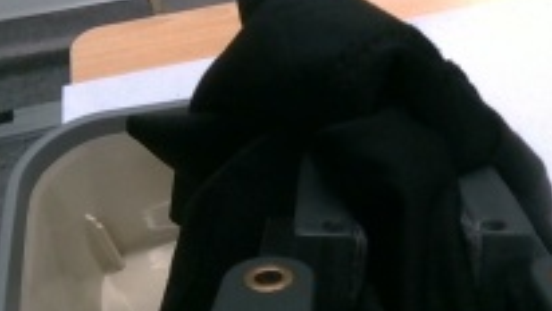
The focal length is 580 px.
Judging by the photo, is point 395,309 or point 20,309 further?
point 20,309

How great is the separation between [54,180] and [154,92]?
0.16 meters

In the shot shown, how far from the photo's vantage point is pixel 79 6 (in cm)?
144.7

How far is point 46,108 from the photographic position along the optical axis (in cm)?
134.1

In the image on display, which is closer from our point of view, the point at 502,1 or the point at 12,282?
the point at 12,282

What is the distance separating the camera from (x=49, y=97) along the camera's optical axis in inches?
52.81

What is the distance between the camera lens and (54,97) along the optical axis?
133.9 centimetres

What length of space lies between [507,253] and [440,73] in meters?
0.03

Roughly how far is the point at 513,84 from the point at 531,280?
13.70 inches

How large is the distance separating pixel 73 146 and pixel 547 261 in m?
0.22

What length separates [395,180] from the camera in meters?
0.09

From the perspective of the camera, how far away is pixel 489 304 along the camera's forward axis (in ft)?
0.25

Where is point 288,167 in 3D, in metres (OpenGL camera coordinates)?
(0.003, -0.002, -0.110)

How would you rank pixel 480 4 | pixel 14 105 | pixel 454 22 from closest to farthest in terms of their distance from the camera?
1. pixel 454 22
2. pixel 480 4
3. pixel 14 105

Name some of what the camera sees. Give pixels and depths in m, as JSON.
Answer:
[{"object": "cloth", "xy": [338, 84], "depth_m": 0.096}]

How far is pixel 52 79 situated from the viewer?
54.40 inches

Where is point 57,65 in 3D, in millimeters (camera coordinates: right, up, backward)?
(-511, 213, -1416)

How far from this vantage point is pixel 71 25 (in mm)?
1465
